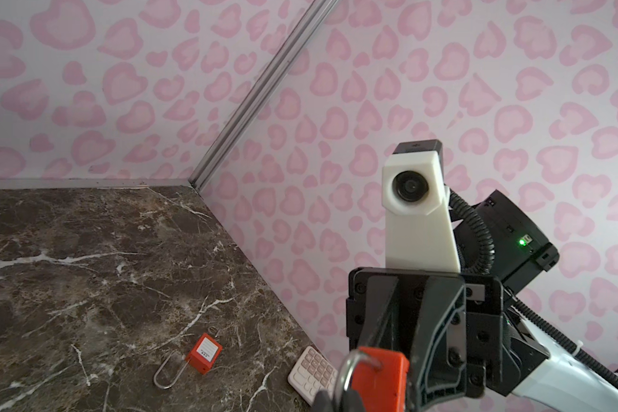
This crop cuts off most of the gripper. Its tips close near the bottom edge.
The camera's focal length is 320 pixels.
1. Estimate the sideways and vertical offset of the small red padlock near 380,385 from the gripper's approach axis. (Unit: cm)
right by 1.9, down by 2.2
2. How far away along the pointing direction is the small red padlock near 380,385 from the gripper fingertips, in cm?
2.5
